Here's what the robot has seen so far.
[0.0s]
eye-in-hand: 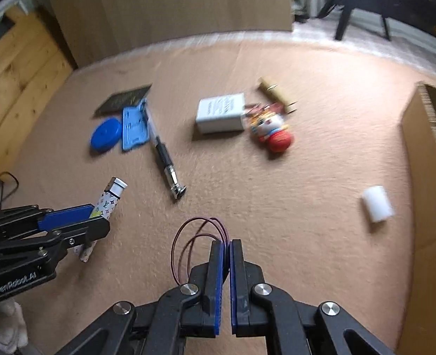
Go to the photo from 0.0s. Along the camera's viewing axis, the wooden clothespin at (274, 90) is 0.222 metres out.
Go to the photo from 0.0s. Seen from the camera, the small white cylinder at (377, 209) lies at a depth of 0.140 metres.
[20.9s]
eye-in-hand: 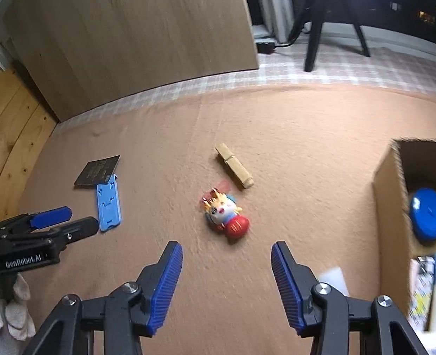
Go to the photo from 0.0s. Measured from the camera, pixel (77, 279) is 0.183 metres away.
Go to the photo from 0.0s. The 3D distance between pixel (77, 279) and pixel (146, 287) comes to 0.096 metres.
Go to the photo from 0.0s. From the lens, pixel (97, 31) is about 0.371 metres away.
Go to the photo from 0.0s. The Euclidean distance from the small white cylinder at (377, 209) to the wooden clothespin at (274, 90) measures 0.161 metres.
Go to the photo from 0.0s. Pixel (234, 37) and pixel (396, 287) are 0.420 metres apart.
